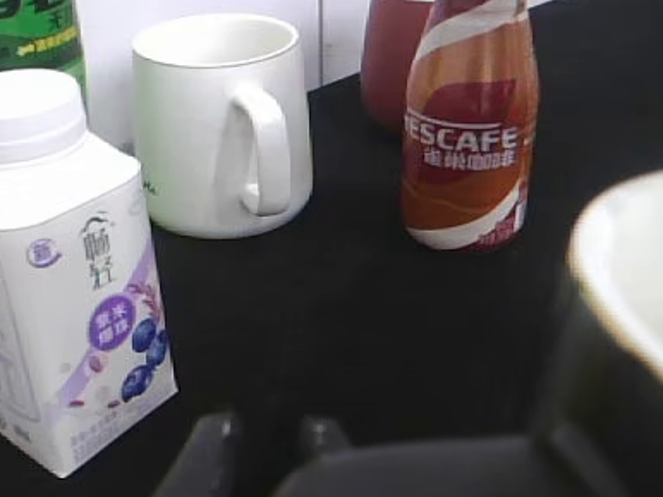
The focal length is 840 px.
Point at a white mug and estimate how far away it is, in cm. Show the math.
Pixel: (217, 119)
Edge pixels: (131, 132), (307, 119)
Span in pixels = √((307 - 131)² + (132 - 119)²) = 176 px
Real span ≈ 8.7 cm
Distance = focal length × real span / span in pixels = 840 × 8.7 / 176 = 41.5 cm
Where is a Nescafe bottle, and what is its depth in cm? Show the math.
Pixel: (471, 92)
Edge pixels: (414, 55), (534, 61)
Span in pixels = √((534 - 414)² + (61 - 55)²) = 120 px
Real span ≈ 5.0 cm
Distance = focal length × real span / span in pixels = 840 × 5.0 / 120 = 35.0 cm
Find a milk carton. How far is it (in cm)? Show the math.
Pixel: (52, 281)
Edge pixels: (1, 73), (101, 450)
Span in pixels = √((101 - 1)² + (450 - 73)²) = 390 px
Real span ≈ 12.7 cm
Distance = focal length × real span / span in pixels = 840 × 12.7 / 390 = 27.4 cm
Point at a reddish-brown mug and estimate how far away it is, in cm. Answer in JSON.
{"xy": [404, 40], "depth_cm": 47.9}
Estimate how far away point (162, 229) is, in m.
0.420
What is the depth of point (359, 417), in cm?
29.6
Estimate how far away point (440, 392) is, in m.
0.304
